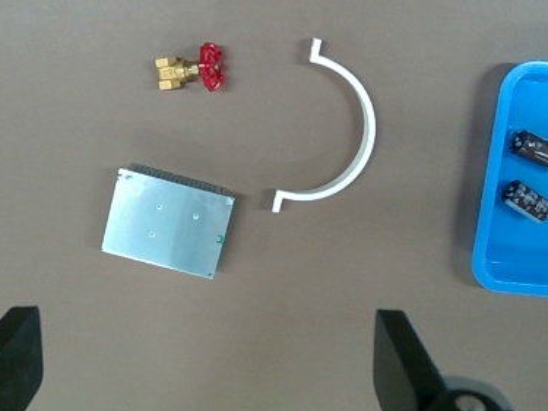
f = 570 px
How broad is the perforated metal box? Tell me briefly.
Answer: It measures about 130 mm.
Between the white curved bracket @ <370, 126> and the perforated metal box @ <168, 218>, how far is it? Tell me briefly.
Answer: I get 243 mm.
